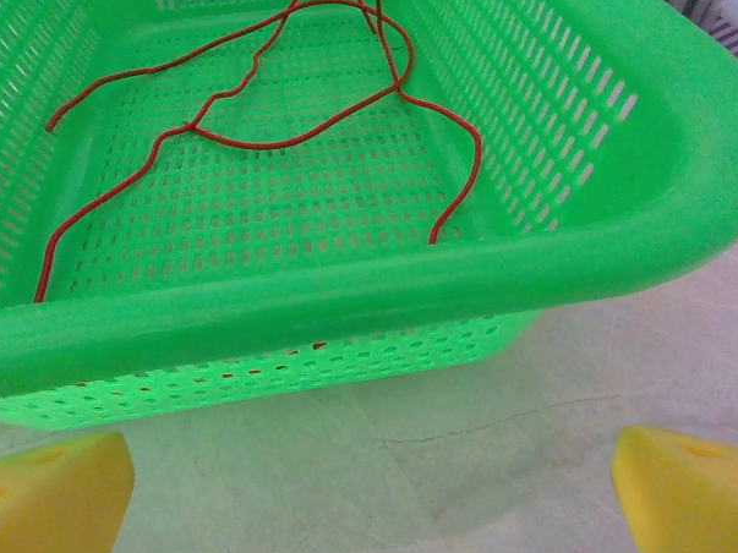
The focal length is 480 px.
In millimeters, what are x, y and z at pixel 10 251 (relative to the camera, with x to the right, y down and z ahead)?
(-146, -10, 192)

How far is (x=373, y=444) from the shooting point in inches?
6.22

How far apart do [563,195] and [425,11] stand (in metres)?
0.174

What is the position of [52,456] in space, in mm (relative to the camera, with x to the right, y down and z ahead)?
(-53, 30, 80)

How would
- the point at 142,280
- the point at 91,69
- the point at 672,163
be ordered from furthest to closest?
1. the point at 91,69
2. the point at 142,280
3. the point at 672,163

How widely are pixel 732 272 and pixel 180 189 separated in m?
0.250

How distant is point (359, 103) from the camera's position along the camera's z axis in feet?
0.875

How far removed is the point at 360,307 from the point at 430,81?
0.733 ft

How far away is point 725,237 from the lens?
95 millimetres

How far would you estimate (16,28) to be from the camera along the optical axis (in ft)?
0.766

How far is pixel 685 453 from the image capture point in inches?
3.05

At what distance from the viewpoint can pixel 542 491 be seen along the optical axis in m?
0.148

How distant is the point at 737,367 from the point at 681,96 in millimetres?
109

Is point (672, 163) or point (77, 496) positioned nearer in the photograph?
point (77, 496)

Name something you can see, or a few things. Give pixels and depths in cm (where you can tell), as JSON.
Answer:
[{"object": "red cable", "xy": [295, 141]}, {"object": "green basket", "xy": [344, 297], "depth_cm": 8.7}]

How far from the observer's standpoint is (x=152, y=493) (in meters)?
0.149

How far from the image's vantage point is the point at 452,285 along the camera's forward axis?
0.292 feet
